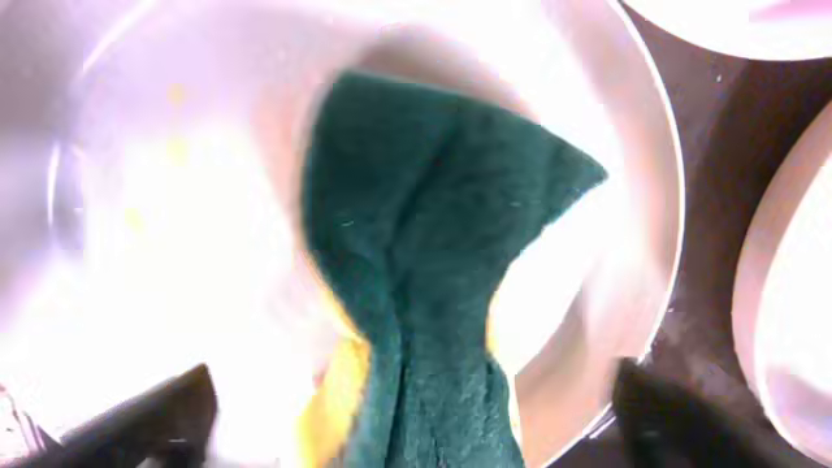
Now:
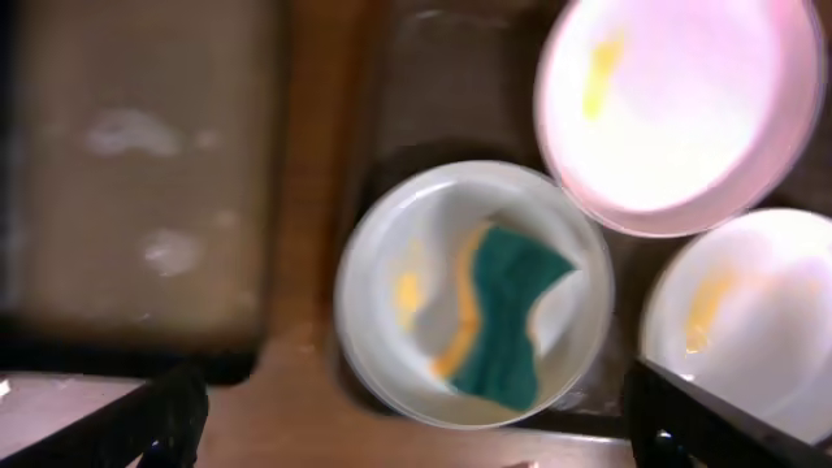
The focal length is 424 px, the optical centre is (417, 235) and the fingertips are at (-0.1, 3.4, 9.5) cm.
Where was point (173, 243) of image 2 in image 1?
out of view
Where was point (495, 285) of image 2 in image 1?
[380, 246]
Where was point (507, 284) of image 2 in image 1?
[412, 238]
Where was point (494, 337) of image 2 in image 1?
[398, 378]
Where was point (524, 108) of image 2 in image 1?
out of view
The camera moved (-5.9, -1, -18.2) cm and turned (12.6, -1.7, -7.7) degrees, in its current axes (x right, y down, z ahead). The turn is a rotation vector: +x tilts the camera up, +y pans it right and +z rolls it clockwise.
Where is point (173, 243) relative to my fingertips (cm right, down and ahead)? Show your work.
Match in image 1: out of view, so can't triangulate
Estimated depth ≈ 29.3 cm
Right of the camera = (x - centre x) × depth / focal length = (173 - 417) × 29.3 / 424 = -16.9 cm
Down from the camera = (y - centre y) × depth / focal length = (243 - 235) × 29.3 / 424 = 0.6 cm
From the fingertips = (right, down, depth) - fingertips = (-16.9, 0.6, 29.3) - (-0.1, 3.4, 9.5) = (-16.8, -2.8, 19.8) cm
Between the fingers? no
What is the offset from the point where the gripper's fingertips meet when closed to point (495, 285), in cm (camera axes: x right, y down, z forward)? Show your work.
Match in image 1: (380, 246)
Lens distortion: small
Corrected for the turn = (380, 246) rotated by (-12.6, 1.7, 7.7) degrees = (384, 337)
Disparity in x = 384 - 495 = -111 px
Pixels from centre = 384 - 417 = -33 px
Depth = (focal length × move right - pixels from centre × move ahead) / disparity = (424 × (-5.9) - (-33) × (-18.2)) / (-111) = (-2501.6 - 600.6) / (-111) = -3102.2 / (-111) = 27.9 cm
Right of the camera = (x - centre x) × depth / focal length = (495 - 417) × 27.9 / 424 = 5.1 cm
Down from the camera = (y - centre y) × depth / focal length = (285 - 235) × 27.9 / 424 = 3.3 cm
From the fingertips = (right, down, depth) - fingertips = (5.1, 3.3, 27.9) - (-0.1, 3.4, 9.5) = (5.2, -0.1, 18.4) cm
Between the fingers? no
